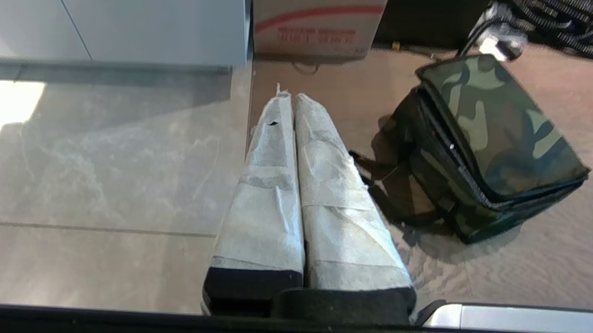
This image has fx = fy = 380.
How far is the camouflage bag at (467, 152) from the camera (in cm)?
68.2
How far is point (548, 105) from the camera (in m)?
0.912
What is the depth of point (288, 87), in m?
0.925
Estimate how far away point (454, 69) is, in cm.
74.9
